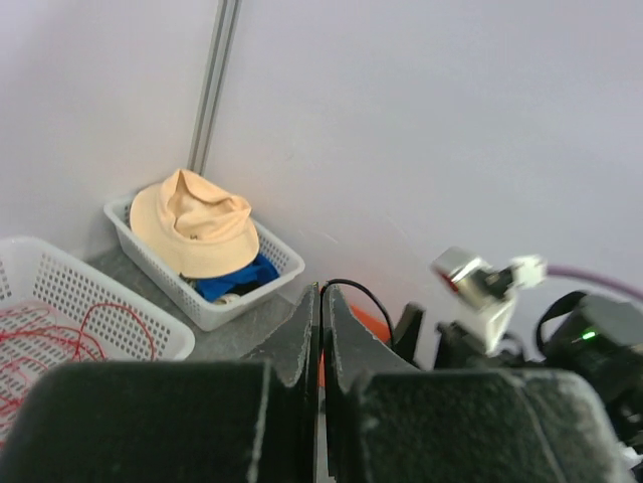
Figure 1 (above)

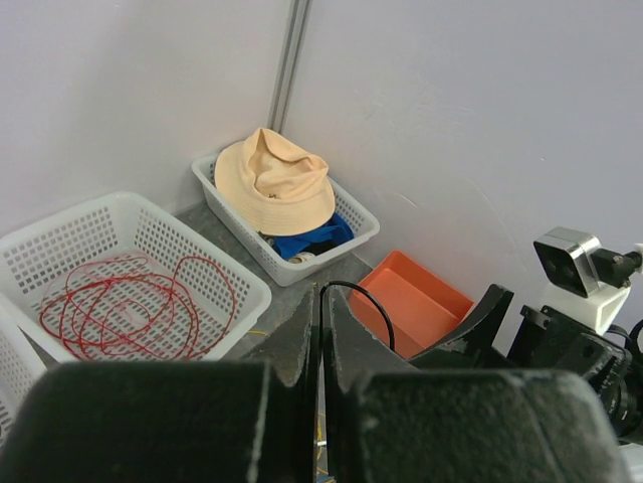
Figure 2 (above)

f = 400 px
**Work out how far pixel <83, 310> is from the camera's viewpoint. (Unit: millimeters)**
610 millimeters

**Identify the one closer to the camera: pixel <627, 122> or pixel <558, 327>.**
pixel <558, 327>

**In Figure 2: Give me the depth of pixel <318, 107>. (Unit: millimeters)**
844 millimeters

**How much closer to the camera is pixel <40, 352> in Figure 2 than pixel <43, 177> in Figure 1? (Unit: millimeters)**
95 millimeters

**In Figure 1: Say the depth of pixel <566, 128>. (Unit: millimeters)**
583 millimeters

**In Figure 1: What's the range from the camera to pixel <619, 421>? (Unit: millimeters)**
300 millimeters

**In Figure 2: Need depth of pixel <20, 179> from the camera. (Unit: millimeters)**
562 millimeters

